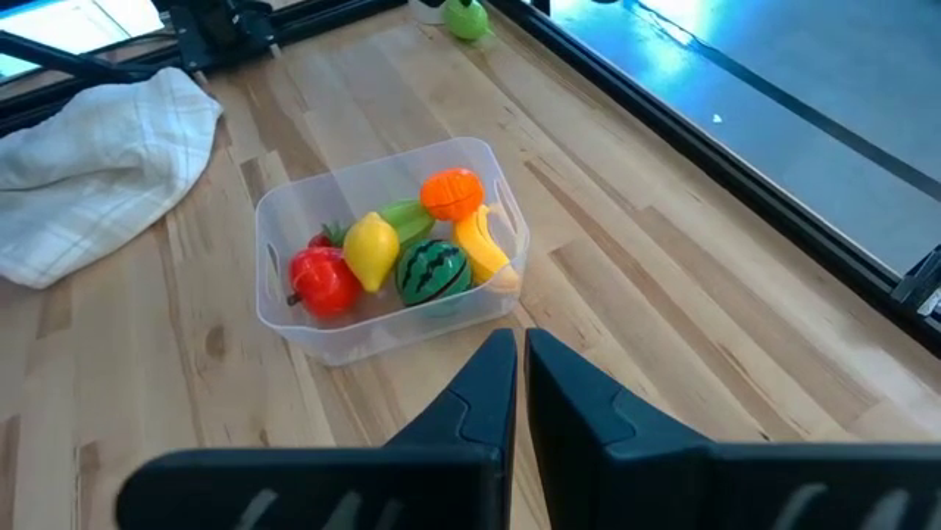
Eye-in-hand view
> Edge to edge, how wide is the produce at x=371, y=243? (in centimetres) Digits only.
4.5
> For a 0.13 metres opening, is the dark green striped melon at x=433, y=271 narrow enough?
Yes.
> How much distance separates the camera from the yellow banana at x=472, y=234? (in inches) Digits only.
15.6
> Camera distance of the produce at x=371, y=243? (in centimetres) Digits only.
37.1
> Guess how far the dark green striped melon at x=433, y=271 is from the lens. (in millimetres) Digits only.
360
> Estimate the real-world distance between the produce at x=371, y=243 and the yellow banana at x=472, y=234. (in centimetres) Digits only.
8.2
